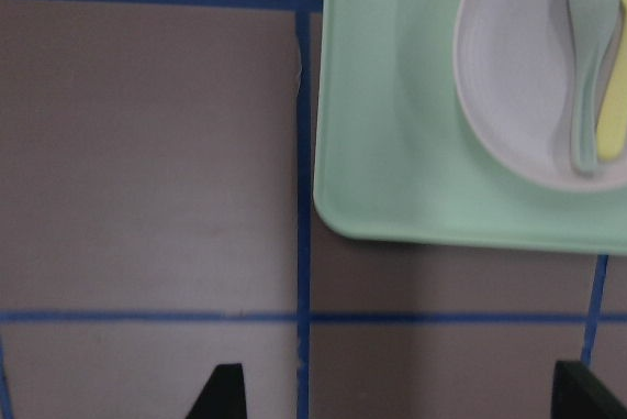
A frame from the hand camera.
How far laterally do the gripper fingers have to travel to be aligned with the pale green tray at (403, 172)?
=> Right 1.5 centimeters
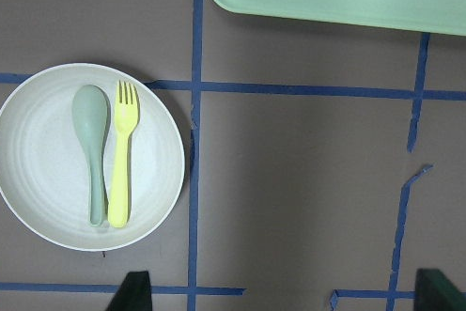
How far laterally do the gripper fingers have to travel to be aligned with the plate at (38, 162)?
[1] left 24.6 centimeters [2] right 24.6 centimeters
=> 1
